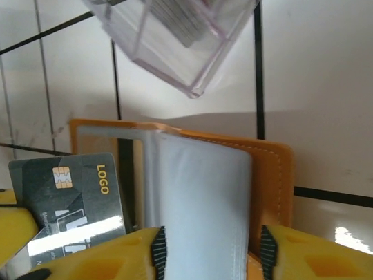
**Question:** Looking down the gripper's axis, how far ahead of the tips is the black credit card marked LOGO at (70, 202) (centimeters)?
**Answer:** 4.1

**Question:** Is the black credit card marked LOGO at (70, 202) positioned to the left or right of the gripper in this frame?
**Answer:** left

